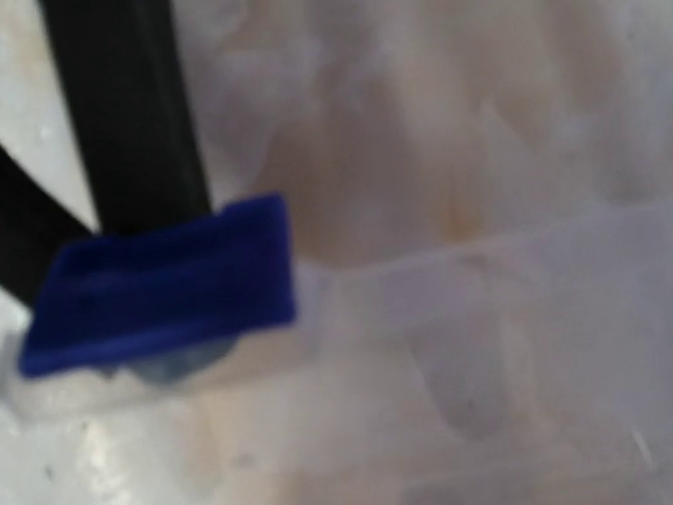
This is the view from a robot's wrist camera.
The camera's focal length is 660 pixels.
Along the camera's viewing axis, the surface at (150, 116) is 7 cm out.
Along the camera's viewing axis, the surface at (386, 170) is 12 cm out.
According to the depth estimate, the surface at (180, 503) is 12 cm from the camera.
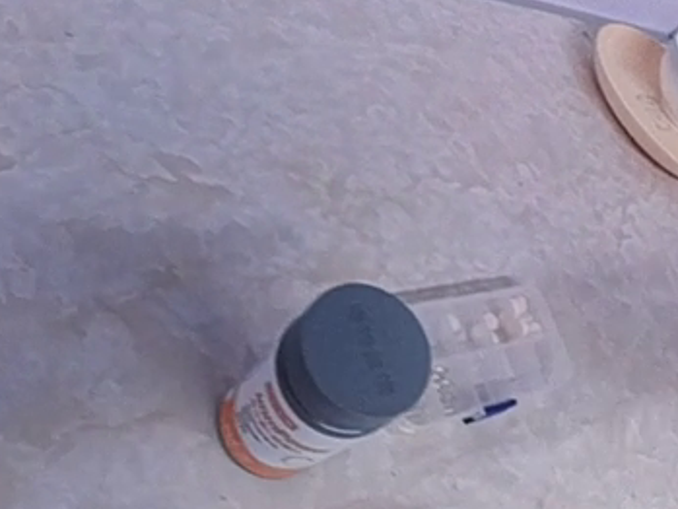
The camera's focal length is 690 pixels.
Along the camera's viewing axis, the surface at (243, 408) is 28 cm out.
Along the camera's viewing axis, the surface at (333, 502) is 32 cm out.
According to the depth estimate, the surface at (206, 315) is 34 cm from the camera.
